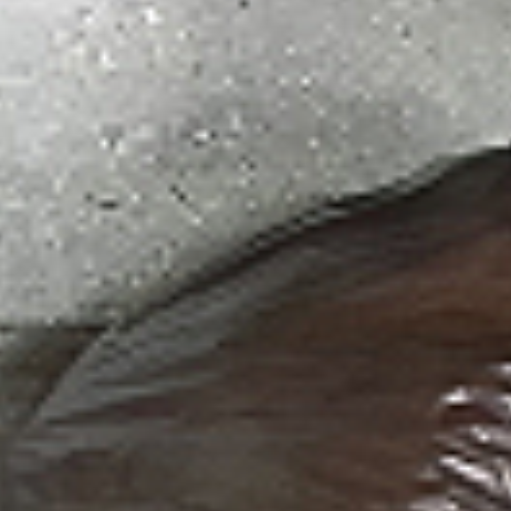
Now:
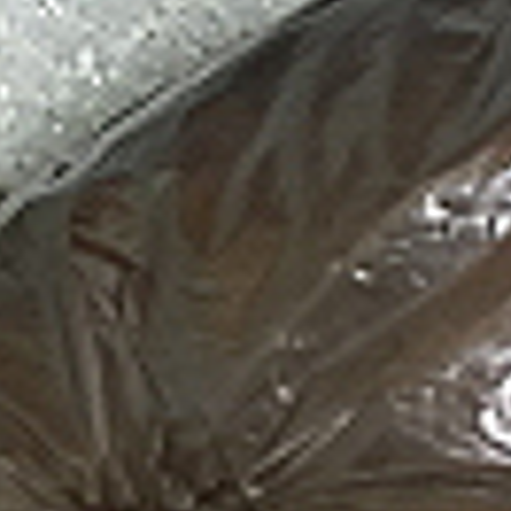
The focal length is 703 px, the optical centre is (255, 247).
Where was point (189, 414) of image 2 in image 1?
out of view
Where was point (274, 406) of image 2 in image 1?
out of view
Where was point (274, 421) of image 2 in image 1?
out of view
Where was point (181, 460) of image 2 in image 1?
out of view
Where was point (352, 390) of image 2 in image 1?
out of view
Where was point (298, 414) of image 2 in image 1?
out of view
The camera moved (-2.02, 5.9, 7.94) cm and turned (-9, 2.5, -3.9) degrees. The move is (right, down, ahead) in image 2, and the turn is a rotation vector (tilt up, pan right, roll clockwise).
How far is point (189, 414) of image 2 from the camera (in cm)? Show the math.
In image 1: out of view, so can't triangulate
Estimated depth ≈ 12.2 cm
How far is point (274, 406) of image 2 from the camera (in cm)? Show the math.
In image 1: out of view, so can't triangulate
Estimated depth ≈ 11.9 cm
